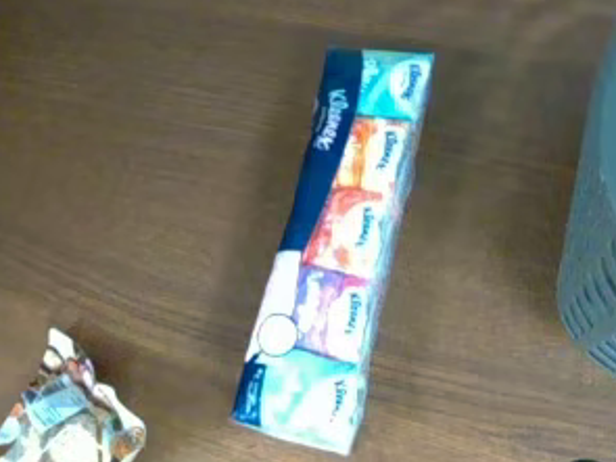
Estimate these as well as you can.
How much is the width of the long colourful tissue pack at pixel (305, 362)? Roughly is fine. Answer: 67 millimetres
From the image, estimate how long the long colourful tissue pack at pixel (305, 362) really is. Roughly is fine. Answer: Best guess, 265 millimetres.
